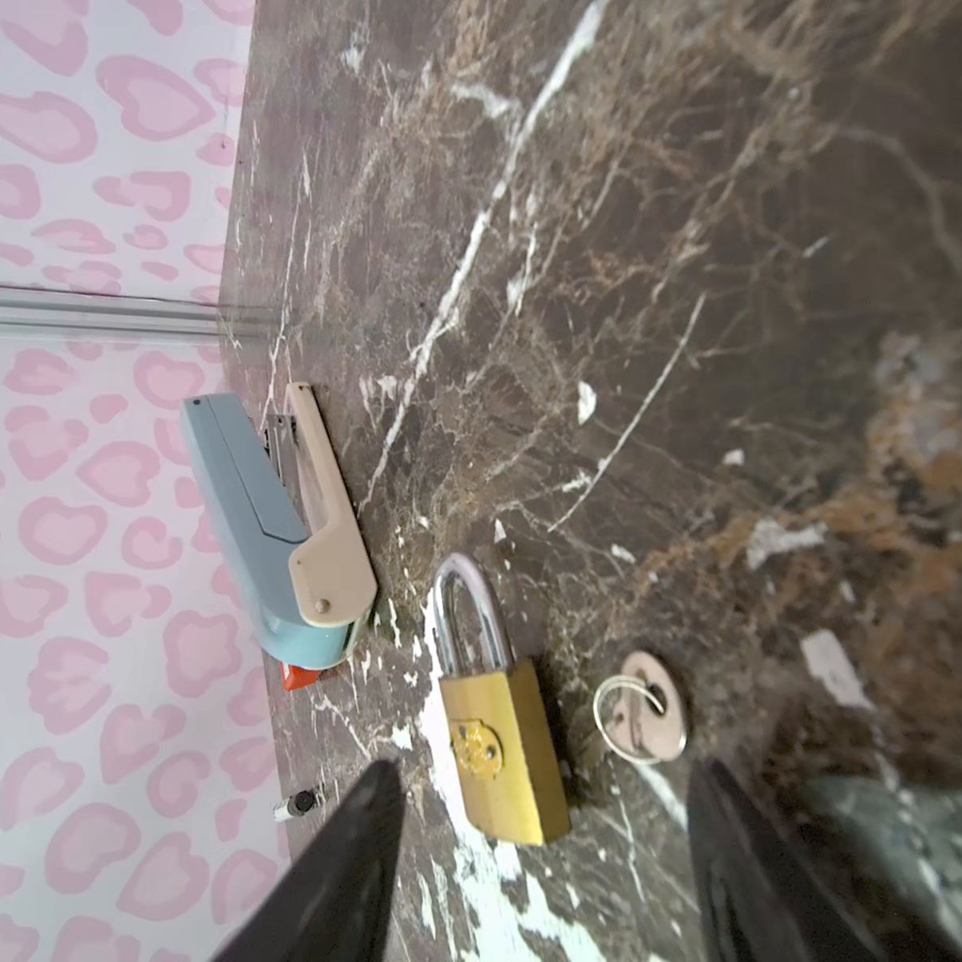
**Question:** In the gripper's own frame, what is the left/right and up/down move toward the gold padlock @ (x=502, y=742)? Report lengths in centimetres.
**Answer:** Move the gripper 0.8 centimetres to the left and 2.8 centimetres down.

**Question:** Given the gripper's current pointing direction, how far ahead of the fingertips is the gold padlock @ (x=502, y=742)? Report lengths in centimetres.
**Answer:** Close to 3.2 centimetres.

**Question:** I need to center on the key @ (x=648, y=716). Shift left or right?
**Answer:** Pretty sure it's right.

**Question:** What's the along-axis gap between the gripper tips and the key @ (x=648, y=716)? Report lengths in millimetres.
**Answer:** The key @ (x=648, y=716): 19 millimetres.

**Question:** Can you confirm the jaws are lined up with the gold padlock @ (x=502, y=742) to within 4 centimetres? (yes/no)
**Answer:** yes

